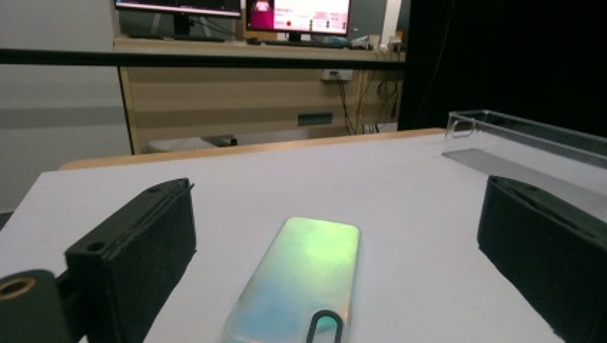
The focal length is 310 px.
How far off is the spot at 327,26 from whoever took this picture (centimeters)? 181.4 cm
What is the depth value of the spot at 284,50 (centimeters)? 147.1 cm
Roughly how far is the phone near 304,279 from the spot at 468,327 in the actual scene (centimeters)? 11.7 cm
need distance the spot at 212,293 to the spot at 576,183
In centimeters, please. 43.0 cm
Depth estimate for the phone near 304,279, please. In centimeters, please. 23.8 cm
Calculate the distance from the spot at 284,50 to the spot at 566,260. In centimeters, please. 153.1 cm
